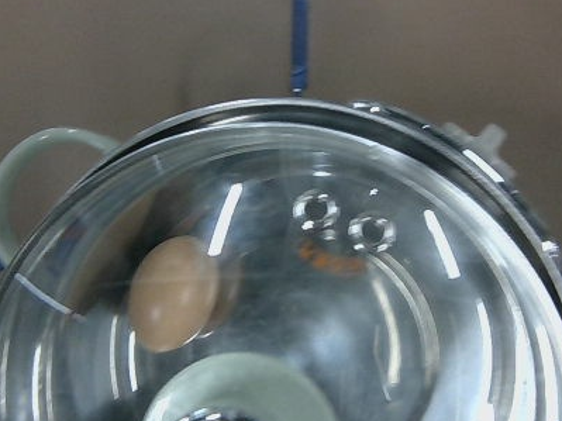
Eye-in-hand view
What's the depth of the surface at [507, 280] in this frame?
About 24.8cm

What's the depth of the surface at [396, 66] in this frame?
About 37.1cm

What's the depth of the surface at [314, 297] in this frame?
About 33.9cm

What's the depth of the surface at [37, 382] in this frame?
About 28.6cm

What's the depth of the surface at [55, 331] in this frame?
About 29.1cm

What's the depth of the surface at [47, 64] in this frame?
About 41.2cm

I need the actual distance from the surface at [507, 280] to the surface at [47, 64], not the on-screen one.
About 30.8cm

